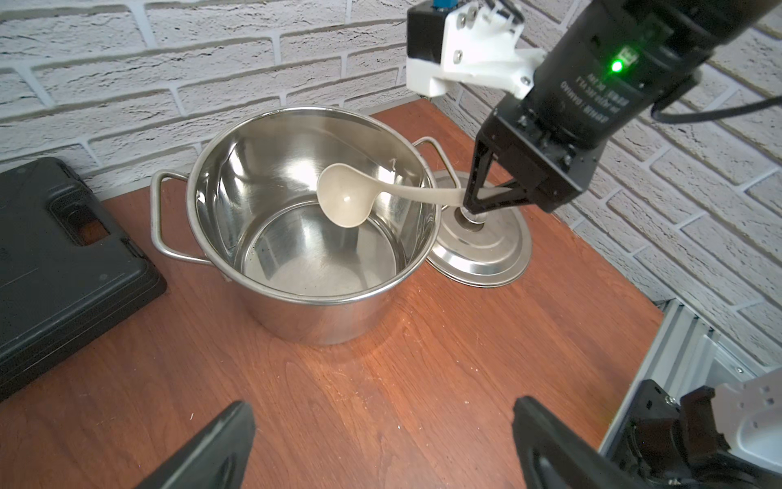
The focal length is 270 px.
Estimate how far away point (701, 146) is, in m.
0.431
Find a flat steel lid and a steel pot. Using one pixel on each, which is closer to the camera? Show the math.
Flat steel lid: pixel (486, 258), depth: about 48.6 cm
Steel pot: pixel (317, 316), depth: about 27.4 cm
Compare the depths: 27.4 < 48.6
Answer: steel pot
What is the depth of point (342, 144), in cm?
40.7
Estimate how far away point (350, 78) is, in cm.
59.1
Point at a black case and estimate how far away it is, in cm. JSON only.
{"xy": [63, 254], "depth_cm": 30.9}
